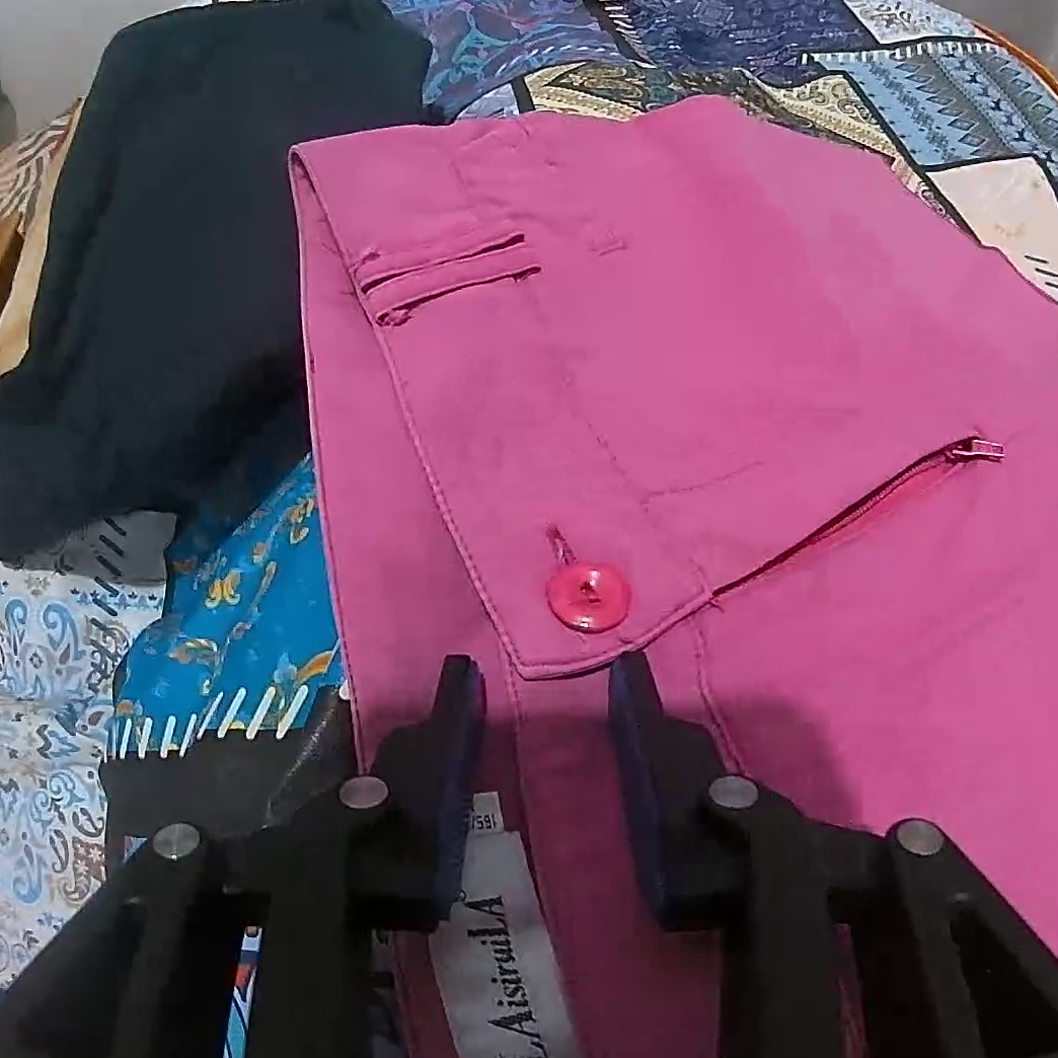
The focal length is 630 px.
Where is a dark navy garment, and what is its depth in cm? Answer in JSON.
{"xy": [182, 274], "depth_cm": 19.4}
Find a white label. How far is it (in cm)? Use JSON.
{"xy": [517, 1034], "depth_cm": 7.5}
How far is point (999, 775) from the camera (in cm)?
9.5
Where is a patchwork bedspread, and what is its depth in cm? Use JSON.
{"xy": [740, 0], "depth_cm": 34.5}
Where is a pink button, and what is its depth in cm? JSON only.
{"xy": [588, 595], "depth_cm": 11.9}
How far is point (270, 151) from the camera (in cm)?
20.5
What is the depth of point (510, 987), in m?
0.080
